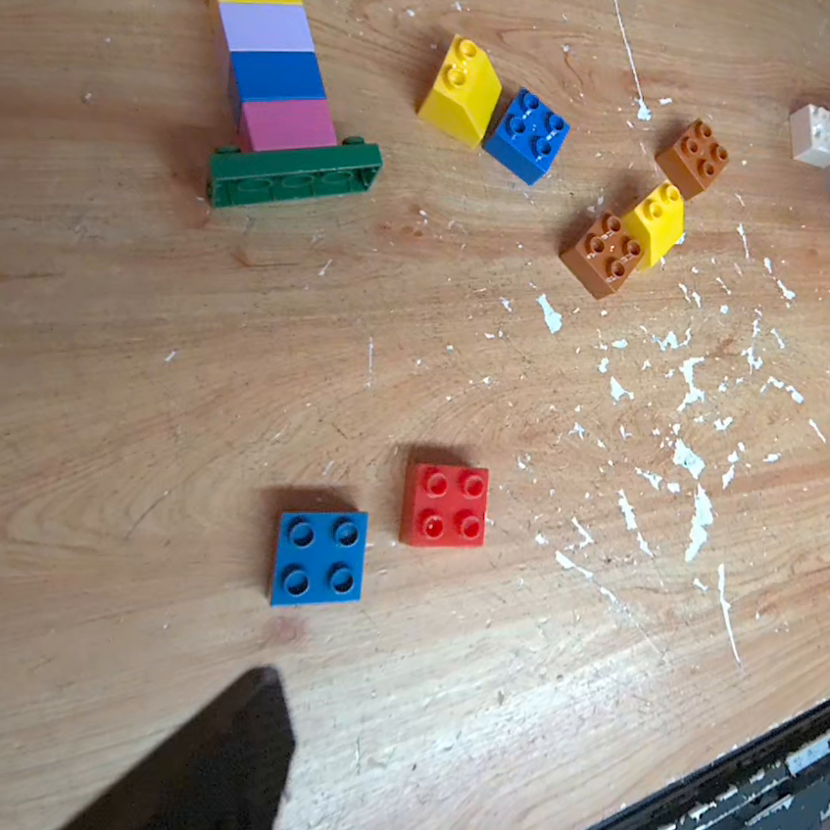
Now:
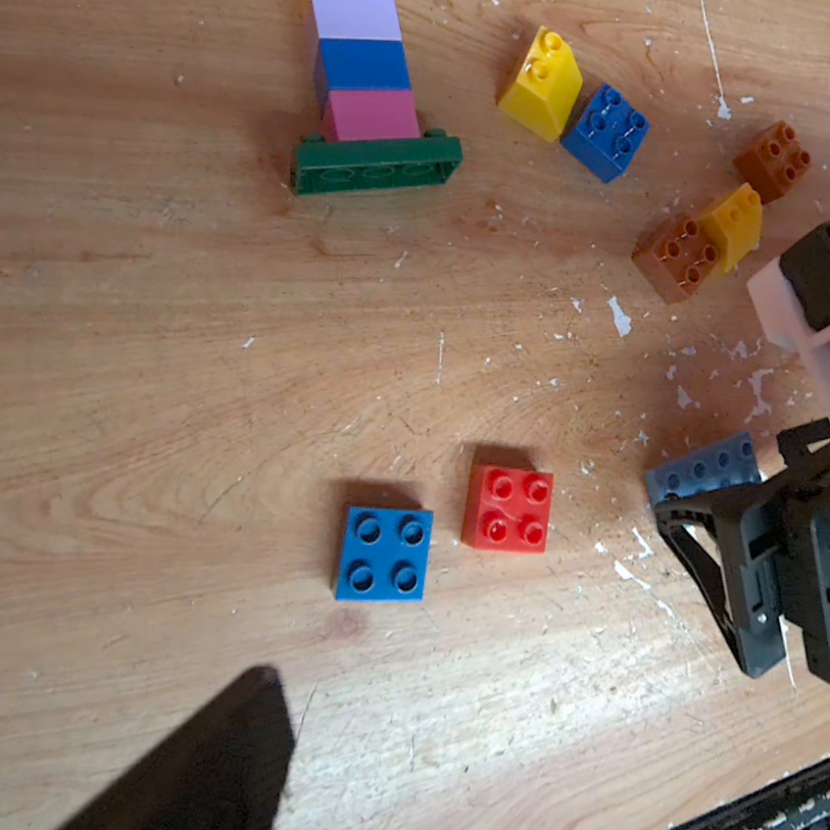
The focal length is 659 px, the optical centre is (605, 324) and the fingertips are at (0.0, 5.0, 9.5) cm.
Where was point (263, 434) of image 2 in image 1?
[188, 447]
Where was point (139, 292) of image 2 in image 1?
[52, 311]
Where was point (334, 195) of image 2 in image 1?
[253, 206]
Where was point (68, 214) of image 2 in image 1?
out of view
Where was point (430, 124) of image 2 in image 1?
[348, 133]
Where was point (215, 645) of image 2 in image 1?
[147, 661]
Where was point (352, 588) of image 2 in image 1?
[286, 592]
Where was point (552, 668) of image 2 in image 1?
[497, 661]
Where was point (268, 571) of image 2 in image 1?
[200, 584]
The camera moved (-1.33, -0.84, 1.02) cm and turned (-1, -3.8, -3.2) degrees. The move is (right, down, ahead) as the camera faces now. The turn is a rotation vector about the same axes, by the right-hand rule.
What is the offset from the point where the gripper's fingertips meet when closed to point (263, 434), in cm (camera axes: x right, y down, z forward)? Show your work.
Match in image 1: (188, 447)
Lens distortion: small
With the camera's turn undone = (188, 447) rotated by (1, 3.8, 3.2) degrees = (242, 409)
Parallax in y = 409 - 434 = -25 px
Pixels from centre = 409 - 324 = 85 px
Depth = (focal length * move down - pixels from centre * move ahead) / parallax = (659 * (-0.84) - 85 * 1.02) / (-25) = (-553.56 - 86.7) / (-25) = -640.26 / (-25) = 25.6 cm
Right of the camera ≈ -13.4 cm
Down from the camera ≈ 4.0 cm
Offset = (right, down, depth) - fingertips = (-13.4, 4.0, 25.6) - (0.0, 5.0, 9.5) = (-13.4, -1.0, 16.1) cm
Between the fingers? no
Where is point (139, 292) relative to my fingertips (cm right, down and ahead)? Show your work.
Match in image 1: (52, 311)
Lens distortion: small
With the camera's turn undone = (52, 311) rotated by (1, 3.8, 3.2) degrees = (124, 272)
Parallax in y = 272 - 292 = -20 px
Pixels from centre = 272 - 324 = -52 px
Depth = (focal length * move down - pixels from centre * move ahead) / parallax = (659 * (-0.84) - (-52) * 1.02) / (-20) = (-553.56 - (-53.04)) / (-20) = -500.52 / (-20) = 25.0 cm
Right of the camera = (x - centre x) * depth / focal length = (139 - 605) * 25.0 / 659 = -17.7 cm
Down from the camera = (y - centre y) * depth / focal length = (292 - 324) * 25.0 / 659 = -1.2 cm
Offset = (right, down, depth) - fingertips = (-17.7, -1.2, 25.0) - (0.0, 5.0, 9.5) = (-17.7, -6.2, 15.5) cm
Between the fingers? no
